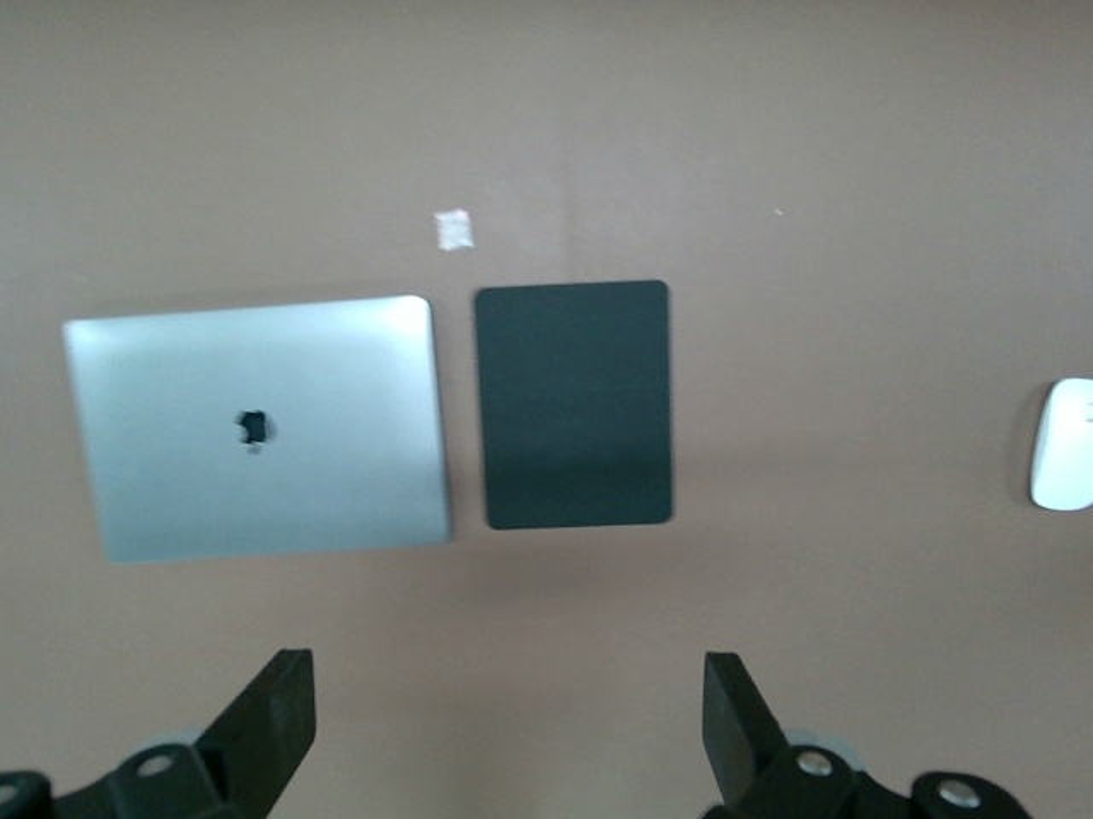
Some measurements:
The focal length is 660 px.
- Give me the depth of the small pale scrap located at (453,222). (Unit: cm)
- 54.1 cm
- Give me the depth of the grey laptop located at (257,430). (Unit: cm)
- 55.9 cm
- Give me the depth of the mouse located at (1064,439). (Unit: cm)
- 54.6 cm
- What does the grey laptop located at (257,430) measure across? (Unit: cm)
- 21.1 cm
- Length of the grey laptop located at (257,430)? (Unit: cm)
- 30.9 cm
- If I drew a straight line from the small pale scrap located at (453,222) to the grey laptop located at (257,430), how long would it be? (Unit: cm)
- 24.1 cm
